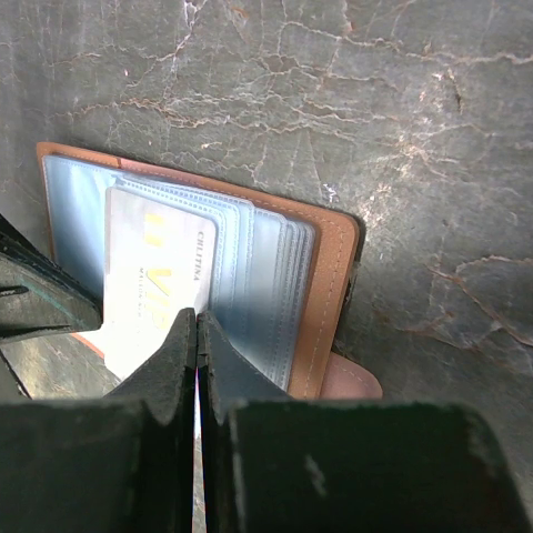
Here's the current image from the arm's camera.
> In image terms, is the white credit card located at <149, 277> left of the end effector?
Yes
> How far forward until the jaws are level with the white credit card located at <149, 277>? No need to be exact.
2 centimetres.
